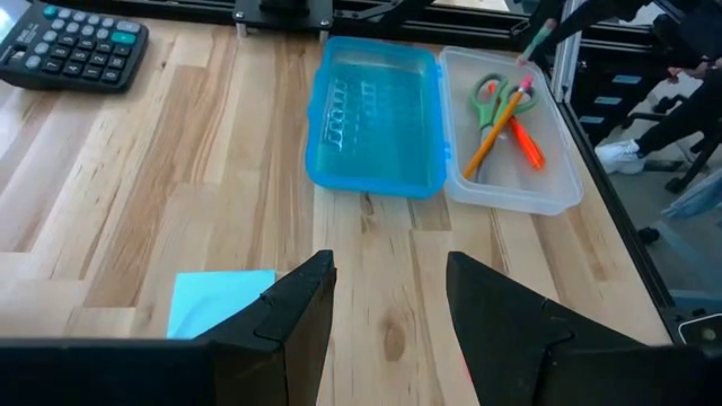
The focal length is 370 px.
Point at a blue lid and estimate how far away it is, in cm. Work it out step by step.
Position in the image: (375, 150)
Opposite edges: (308, 109), (441, 124)
Size in the image = sqrt((441 - 308)**2 + (124 - 109)**2) = 134 px
Physical size ~ 14.3 cm
Distance from the camera = focal length * physical size / size in the image = 370 * 14.3 / 134 = 39.5 cm
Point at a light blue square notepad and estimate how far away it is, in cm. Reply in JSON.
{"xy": [211, 293], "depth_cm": 28.5}
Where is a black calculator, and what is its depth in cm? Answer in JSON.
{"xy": [71, 50], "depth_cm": 39.5}
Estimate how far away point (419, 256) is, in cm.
33.6
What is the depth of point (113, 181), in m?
0.338
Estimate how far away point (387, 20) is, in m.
0.501
